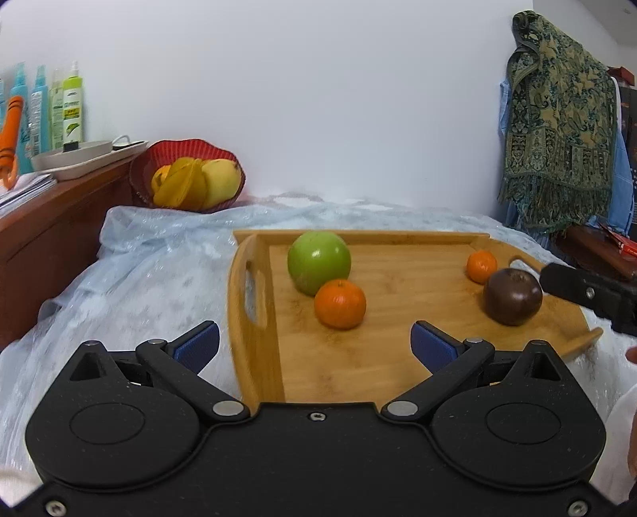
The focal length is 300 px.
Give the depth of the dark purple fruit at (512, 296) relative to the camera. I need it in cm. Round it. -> roughly 23 centimeters
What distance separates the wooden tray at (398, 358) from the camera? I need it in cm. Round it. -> roughly 21 centimeters
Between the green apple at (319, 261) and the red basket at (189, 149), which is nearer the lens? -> the green apple
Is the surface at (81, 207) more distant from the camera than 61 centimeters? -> nope
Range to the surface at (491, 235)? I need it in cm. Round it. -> roughly 51 centimeters
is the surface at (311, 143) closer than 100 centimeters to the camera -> yep
